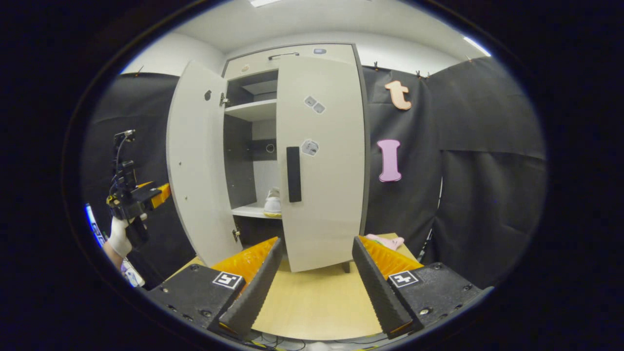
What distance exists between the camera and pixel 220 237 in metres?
0.436

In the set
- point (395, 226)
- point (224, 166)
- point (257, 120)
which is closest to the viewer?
point (224, 166)

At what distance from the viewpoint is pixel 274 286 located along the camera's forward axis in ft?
1.564

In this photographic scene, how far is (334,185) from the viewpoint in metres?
0.438

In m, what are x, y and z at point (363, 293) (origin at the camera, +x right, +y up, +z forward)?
(0.191, -0.493, 0.415)

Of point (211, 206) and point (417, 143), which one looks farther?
point (417, 143)

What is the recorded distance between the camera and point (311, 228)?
45.1cm

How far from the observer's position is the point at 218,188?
1.525 feet

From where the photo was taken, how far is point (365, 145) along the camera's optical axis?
43.5 cm

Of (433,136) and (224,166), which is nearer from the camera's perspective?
(224,166)

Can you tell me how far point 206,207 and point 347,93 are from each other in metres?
0.580

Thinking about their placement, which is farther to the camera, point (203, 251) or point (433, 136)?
point (433, 136)

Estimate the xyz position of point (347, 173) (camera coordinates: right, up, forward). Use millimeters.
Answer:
(99, 18, 439)

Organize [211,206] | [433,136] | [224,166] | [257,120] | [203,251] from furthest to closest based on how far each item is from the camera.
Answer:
[433,136] > [257,120] > [224,166] > [211,206] > [203,251]

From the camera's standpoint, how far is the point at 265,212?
0.493m

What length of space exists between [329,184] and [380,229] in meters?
0.857

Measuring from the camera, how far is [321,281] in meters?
0.514

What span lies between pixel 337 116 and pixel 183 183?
469mm

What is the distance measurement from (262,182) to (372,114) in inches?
33.24

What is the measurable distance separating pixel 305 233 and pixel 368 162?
31.1 cm

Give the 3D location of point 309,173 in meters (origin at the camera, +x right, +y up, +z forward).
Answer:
(-0.009, 0.018, 0.418)

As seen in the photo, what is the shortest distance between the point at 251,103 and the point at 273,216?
1.460 ft

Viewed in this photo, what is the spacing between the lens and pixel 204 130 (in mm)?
376
